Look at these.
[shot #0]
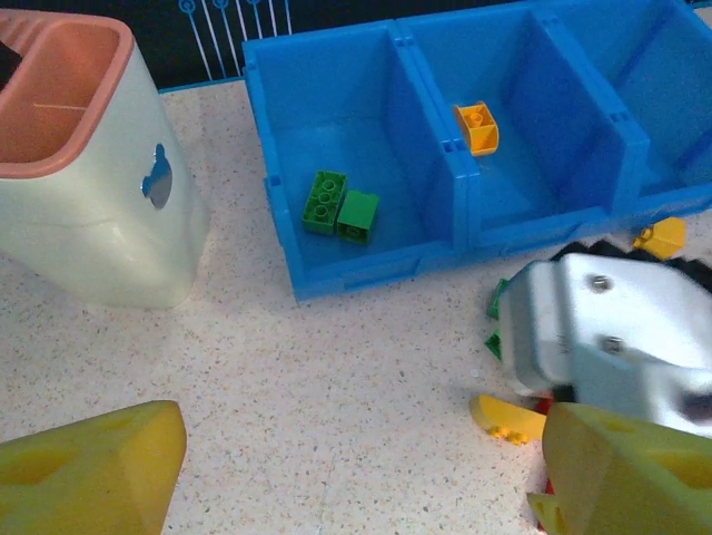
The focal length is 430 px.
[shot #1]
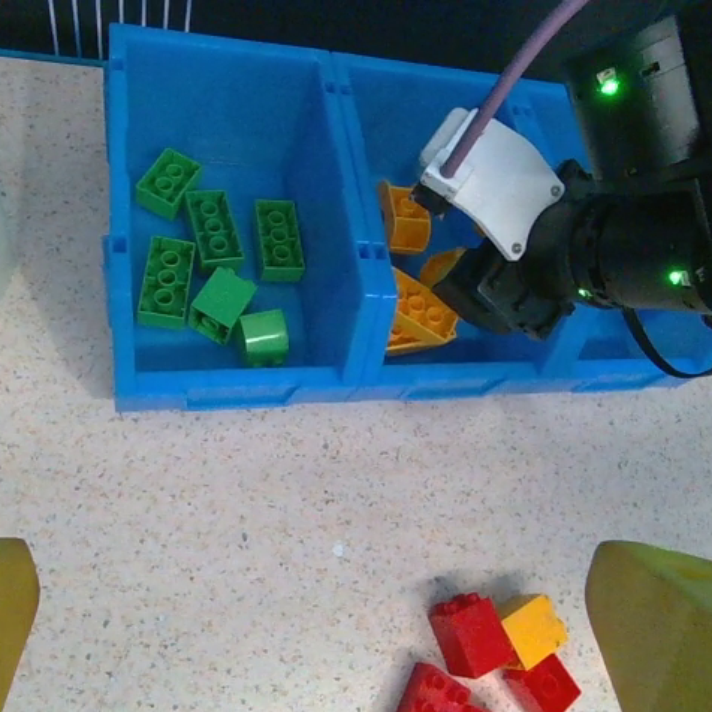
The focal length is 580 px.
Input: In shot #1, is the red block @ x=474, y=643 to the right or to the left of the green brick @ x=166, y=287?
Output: right
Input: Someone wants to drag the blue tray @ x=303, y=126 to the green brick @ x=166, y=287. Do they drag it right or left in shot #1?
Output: left
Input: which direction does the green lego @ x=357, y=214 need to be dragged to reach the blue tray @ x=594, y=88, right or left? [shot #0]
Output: right
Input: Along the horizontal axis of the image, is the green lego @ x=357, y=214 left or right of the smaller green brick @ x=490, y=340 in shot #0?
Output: left
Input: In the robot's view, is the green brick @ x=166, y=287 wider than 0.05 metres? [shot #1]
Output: no
